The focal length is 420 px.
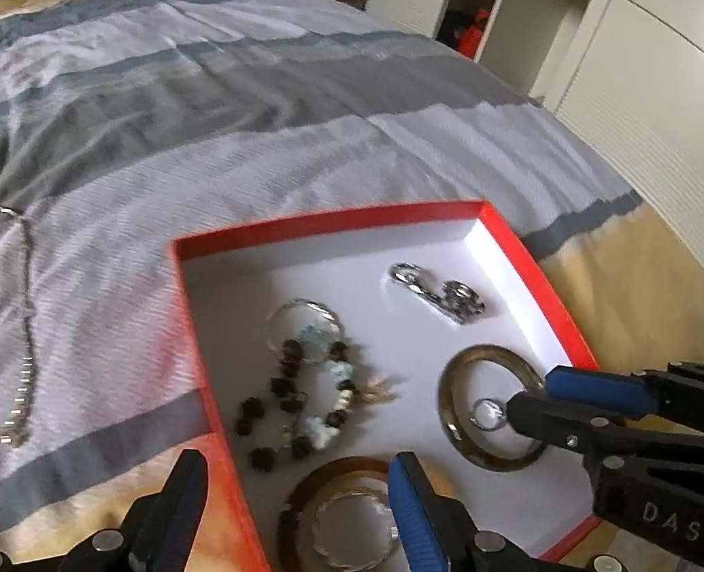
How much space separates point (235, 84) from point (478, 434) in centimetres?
37.7

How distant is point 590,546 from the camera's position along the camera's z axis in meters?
0.172

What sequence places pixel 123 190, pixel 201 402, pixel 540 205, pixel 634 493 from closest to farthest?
pixel 634 493 → pixel 201 402 → pixel 123 190 → pixel 540 205

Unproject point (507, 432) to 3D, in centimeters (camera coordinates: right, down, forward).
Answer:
(8.9, 7.8, 21.2)

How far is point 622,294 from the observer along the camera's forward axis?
0.313 meters

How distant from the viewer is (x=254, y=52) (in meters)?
0.457

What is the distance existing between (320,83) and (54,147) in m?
0.273

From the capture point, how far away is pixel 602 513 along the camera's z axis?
0.093 metres

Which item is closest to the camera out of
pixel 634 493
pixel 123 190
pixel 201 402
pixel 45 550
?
pixel 634 493

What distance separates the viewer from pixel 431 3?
128.5 cm

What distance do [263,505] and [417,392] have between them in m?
0.099

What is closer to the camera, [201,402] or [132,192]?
[201,402]

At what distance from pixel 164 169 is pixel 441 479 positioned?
0.266 meters

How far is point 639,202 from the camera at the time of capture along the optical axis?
472 millimetres

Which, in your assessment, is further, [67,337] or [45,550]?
[67,337]

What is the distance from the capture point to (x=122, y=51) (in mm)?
425

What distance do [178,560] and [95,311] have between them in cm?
16.4

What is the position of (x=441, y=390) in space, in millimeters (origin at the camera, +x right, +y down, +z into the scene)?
(48, 53, 213)

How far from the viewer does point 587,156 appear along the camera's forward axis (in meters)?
0.489

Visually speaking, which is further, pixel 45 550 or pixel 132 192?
pixel 132 192

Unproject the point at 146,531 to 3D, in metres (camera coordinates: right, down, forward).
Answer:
(-0.041, 0.049, 0.066)

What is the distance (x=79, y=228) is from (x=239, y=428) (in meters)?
0.169

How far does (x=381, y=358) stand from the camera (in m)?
0.220
